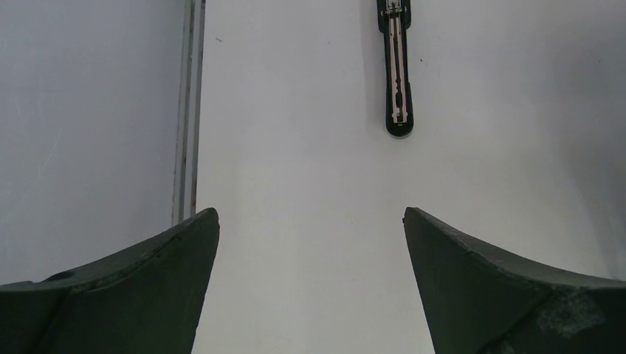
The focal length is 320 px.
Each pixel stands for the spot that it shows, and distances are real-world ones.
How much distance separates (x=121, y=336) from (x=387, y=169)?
0.973 ft

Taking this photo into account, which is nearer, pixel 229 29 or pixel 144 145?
pixel 144 145

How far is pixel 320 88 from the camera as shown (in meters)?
0.379

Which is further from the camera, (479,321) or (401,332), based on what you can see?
(401,332)

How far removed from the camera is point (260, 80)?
40.2cm

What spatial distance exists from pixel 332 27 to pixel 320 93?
0.087 metres

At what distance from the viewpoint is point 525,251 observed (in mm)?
294

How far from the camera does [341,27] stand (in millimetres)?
388

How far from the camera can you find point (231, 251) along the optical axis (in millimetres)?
367

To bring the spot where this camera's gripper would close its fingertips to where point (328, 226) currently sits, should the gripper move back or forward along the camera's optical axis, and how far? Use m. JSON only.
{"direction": "forward", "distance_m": 0.195}

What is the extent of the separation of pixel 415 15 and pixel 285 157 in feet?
0.733

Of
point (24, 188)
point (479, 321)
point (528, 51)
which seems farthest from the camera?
point (528, 51)

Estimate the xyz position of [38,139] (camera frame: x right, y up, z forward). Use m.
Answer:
(-0.249, 0.037, 0.282)

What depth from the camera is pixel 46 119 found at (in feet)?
0.954

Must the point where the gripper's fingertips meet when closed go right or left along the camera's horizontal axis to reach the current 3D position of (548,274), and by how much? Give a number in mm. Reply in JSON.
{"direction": "right", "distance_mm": 55}

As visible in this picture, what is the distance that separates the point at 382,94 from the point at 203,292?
296 mm

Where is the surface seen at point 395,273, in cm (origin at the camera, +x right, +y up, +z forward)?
(7.9, -9.4, 31.8)

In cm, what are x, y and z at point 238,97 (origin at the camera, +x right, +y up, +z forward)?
(-9.8, 10.5, 40.5)

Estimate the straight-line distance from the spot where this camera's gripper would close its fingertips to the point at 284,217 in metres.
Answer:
0.214

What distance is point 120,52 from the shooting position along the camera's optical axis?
1.239 ft

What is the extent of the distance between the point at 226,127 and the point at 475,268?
1.194 feet

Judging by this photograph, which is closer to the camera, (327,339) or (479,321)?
(479,321)

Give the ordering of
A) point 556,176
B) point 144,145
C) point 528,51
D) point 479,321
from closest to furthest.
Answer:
1. point 479,321
2. point 556,176
3. point 528,51
4. point 144,145

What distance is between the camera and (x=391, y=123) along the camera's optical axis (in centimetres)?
32.3

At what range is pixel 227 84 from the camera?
413mm

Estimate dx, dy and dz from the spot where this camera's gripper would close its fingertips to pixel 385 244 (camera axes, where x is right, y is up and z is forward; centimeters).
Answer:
(7.4, -4.9, 17.7)

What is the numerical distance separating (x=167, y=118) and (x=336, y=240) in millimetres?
291
